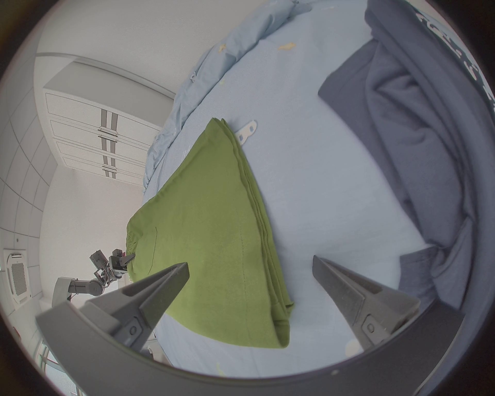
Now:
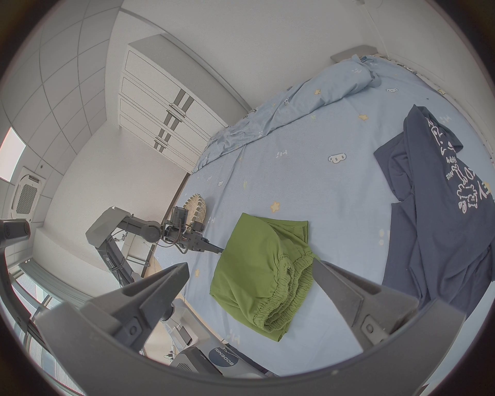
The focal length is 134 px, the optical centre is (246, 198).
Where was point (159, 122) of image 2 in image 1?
[98, 150]
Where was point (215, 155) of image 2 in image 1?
[150, 168]
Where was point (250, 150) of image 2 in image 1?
[169, 156]
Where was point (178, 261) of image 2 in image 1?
hidden
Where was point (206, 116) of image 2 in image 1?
[137, 126]
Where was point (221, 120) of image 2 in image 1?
[152, 125]
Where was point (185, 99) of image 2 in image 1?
[109, 117]
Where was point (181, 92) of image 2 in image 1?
[103, 112]
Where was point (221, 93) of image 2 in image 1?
[148, 95]
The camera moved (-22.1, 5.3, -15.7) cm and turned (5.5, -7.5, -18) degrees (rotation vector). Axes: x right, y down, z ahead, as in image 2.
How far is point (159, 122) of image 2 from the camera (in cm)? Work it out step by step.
Match in image 1: (98, 150)
Lens distortion: too large to triangulate
Depth: about 152.3 cm
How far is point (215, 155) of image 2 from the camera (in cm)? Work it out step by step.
Match in image 1: (150, 168)
Lens distortion: too large to triangulate
Depth: about 106.3 cm
